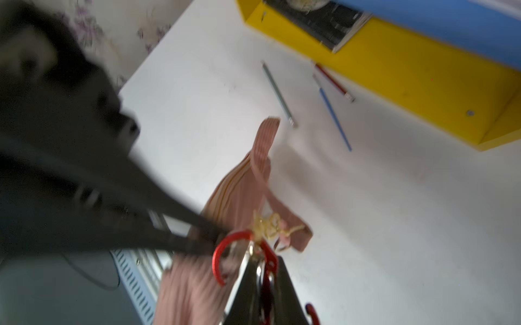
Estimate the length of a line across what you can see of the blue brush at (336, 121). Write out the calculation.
Physical size ≈ 16.1 cm
Endpoints: (313, 74), (350, 151)
Apparent size = √((350 − 313)² + (151 − 74)²) = 85 px
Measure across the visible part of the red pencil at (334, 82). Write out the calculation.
Physical size ≈ 10.3 cm
Endpoints: (315, 64), (353, 101)
Apparent size = √((353 − 315)² + (101 − 64)²) = 53 px
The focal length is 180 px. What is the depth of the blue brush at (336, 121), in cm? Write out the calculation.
Depth = focal length × physical size / apparent size = 180 × 16.1 / 85 = 34.1 cm
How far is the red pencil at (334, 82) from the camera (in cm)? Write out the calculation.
Depth = focal length × physical size / apparent size = 180 × 10.3 / 53 = 35.0 cm
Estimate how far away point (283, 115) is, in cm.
36.7
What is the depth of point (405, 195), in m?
0.285
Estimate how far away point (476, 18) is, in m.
0.180
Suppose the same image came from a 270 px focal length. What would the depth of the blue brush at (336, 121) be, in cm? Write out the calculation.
Depth = focal length × physical size / apparent size = 270 × 16.1 / 85 = 51.1 cm
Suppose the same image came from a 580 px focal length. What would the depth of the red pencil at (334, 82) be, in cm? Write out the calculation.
Depth = focal length × physical size / apparent size = 580 × 10.3 / 53 = 112.7 cm
